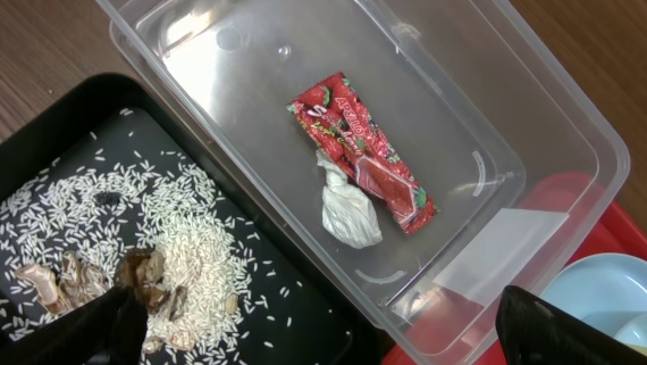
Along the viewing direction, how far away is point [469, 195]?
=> ~31.4 centimeters.
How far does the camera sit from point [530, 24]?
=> ~35.5 centimeters.
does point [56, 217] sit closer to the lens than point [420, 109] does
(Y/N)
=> Y.
